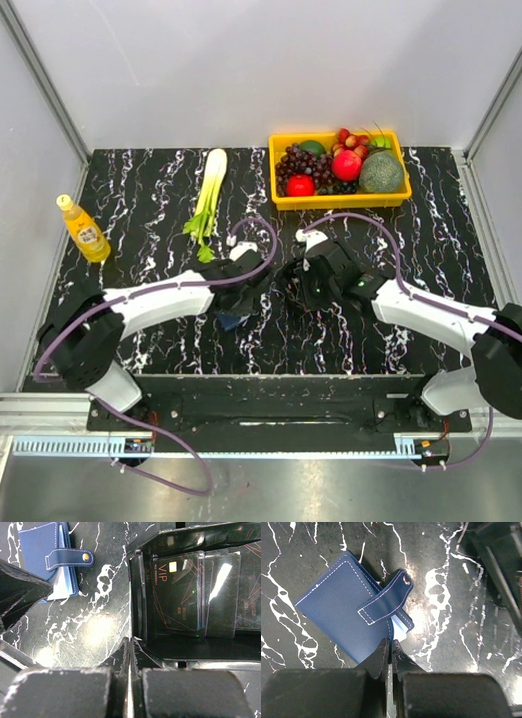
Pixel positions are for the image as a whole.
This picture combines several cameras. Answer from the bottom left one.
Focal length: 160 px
Question: How far is the black tray at column 136, row 603 away from the credit cards at column 177, row 591? I need it in centimeters.
Answer: 5.6 cm.

Question: What's the range from the camera to the spot at pixel column 174, row 660? I need it in centimeters.
Answer: 13.6 cm.

Question: is the black tray at column 136, row 603 nearer to camera compared to the spot at pixel column 103, row 596
Write 1 for yes and 0 for no.
Answer: 1

